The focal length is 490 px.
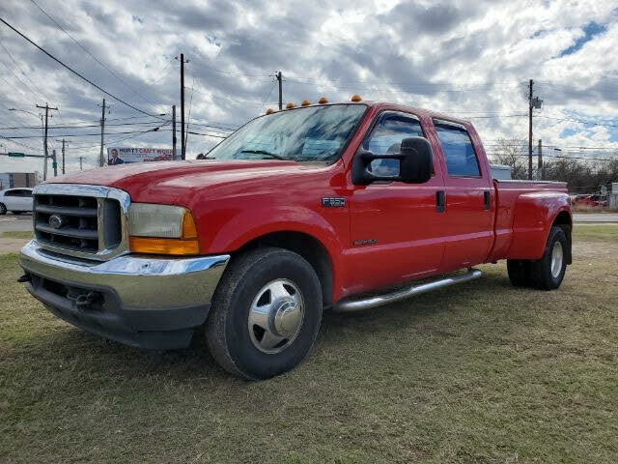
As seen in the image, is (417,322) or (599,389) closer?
(599,389)

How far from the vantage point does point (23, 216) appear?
24797mm

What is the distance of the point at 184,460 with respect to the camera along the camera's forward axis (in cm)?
213

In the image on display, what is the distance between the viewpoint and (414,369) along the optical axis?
3.14m

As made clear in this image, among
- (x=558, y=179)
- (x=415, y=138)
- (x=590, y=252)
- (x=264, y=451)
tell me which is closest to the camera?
(x=264, y=451)

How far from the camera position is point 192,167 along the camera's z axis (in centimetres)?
300

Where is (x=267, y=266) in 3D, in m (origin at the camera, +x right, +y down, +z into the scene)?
(-0.24, 0.20, 2.86)

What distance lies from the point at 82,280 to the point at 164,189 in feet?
2.13

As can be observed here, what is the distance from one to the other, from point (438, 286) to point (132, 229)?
274 cm

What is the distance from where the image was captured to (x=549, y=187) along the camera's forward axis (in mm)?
5793

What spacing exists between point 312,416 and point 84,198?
1.72 m

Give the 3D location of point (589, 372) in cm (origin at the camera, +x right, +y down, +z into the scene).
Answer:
(178, 89, 312)

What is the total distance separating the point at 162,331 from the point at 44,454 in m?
0.74

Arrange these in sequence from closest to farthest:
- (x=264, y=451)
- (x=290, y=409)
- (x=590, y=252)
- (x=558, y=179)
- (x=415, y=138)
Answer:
1. (x=264, y=451)
2. (x=290, y=409)
3. (x=415, y=138)
4. (x=590, y=252)
5. (x=558, y=179)

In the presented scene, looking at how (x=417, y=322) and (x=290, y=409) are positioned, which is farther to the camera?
(x=417, y=322)

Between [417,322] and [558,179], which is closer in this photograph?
[417,322]

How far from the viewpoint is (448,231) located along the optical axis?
14.0ft

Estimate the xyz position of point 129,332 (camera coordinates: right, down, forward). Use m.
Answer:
(-0.93, 0.52, 2.56)

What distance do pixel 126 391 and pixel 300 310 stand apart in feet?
3.62

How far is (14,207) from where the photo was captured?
25.3 metres

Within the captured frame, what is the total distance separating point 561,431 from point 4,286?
18.0 ft

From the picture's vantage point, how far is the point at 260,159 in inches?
142

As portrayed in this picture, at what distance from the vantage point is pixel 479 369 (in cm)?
314
